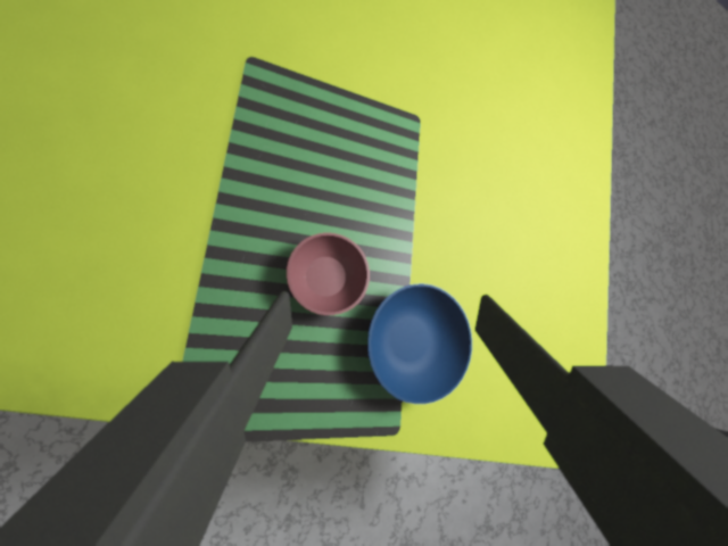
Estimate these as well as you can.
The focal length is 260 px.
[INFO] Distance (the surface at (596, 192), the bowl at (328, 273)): 55.8 centimeters
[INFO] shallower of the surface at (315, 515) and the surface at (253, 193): the surface at (253, 193)
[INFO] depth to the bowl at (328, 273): 31.4 centimeters
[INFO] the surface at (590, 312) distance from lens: 45.3 centimeters
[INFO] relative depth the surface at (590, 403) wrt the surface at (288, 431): -22.0 centimeters
